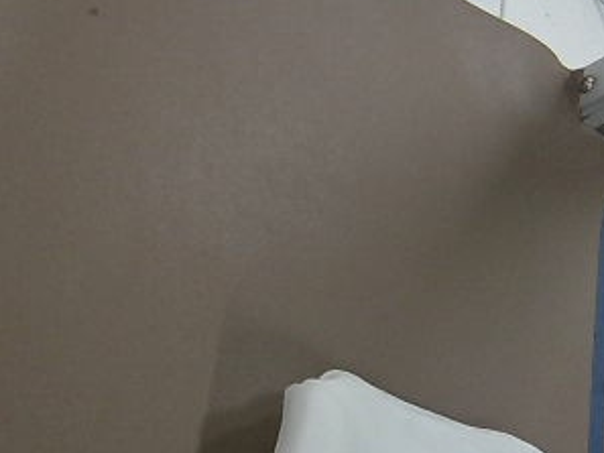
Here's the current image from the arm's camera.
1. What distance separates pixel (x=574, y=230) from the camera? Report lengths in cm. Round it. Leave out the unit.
47
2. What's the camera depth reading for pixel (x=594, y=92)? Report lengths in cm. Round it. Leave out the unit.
49
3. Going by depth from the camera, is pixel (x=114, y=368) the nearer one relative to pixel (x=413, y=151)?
yes
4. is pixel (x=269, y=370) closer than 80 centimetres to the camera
yes
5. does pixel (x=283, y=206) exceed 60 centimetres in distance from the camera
no
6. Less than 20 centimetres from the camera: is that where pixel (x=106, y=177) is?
no
